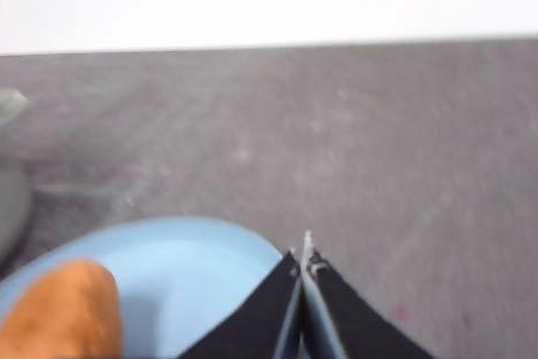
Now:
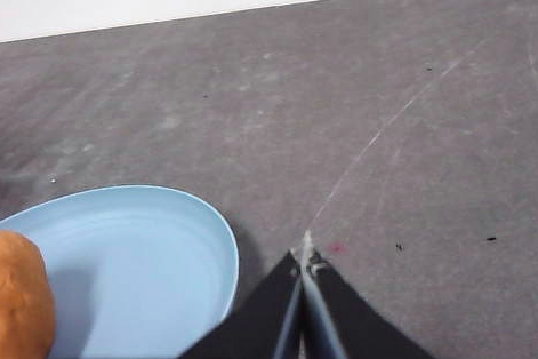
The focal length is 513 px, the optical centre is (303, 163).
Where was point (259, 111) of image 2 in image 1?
[331, 153]
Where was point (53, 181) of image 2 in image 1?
[128, 201]
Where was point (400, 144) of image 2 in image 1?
[473, 207]
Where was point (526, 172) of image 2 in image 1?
out of view
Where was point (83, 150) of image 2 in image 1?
[160, 173]
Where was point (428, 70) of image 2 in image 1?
[508, 129]
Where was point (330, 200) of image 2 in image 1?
[396, 259]
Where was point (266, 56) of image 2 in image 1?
[342, 96]
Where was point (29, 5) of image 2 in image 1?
[122, 21]
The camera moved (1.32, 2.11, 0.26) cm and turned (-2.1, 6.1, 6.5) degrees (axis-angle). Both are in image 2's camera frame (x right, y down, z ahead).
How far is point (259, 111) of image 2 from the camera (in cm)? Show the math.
Match in image 1: (331, 153)
Lens distortion: small
Corrected for the turn = (331, 153) rotated by (2.1, -6.1, -6.5) degrees = (274, 134)
Shift in y = 134 - 111 = 23 px
Pixels from centre = 134 - 163 = -29 px
Depth = (focal length * move down - pixels from centre * move ahead) / shift = (513 * 2.11 - (-29) * 0.26) / 23 = (1082.43 - (-7.54)) / 23 = 1089.97 / 23 = 47.4 cm
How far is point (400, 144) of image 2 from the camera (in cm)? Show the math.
Match in image 1: (473, 207)
Lens distortion: small
Corrected for the turn = (473, 207) rotated by (2.1, -6.1, -6.5) degrees = (417, 171)
Shift in y = 171 - 144 = 27 px
Pixels from centre = 171 - 163 = 8 px
Depth = (focal length * move down - pixels from centre * move ahead) / shift = (513 * 2.11 - 8 * 0.26) / 27 = (1082.43 - 2.08) / 27 = 1080.35 / 27 = 40.0 cm
